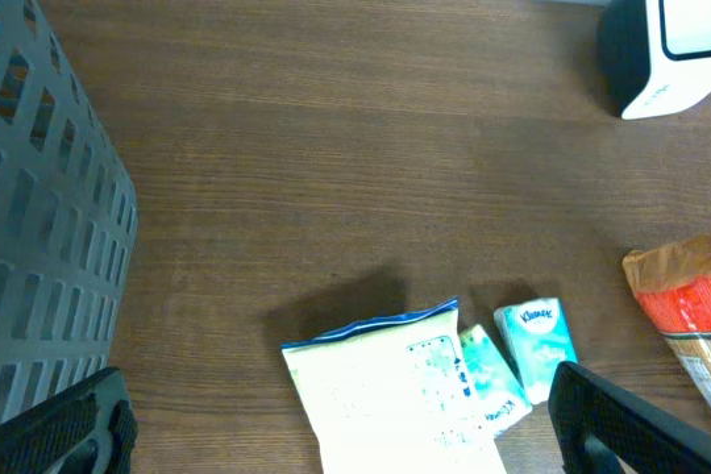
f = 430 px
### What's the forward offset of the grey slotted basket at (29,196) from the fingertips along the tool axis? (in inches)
Estimated 4.1 in.

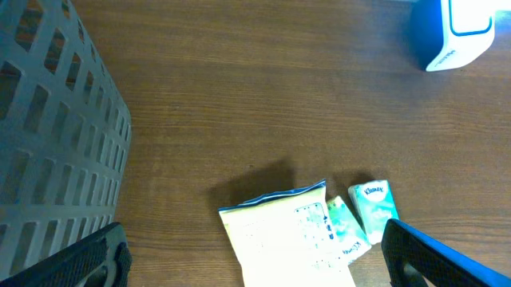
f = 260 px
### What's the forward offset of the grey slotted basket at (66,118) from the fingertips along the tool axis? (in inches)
Estimated 4.2 in.

